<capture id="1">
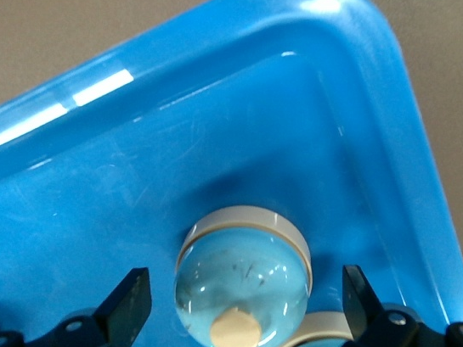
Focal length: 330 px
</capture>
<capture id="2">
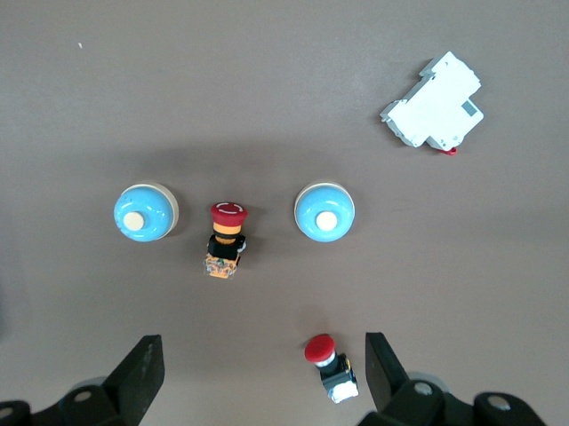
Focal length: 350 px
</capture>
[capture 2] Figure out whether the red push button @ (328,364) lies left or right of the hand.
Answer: right
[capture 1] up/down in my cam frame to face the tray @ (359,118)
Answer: up
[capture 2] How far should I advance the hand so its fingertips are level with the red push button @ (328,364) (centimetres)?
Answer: 21.6
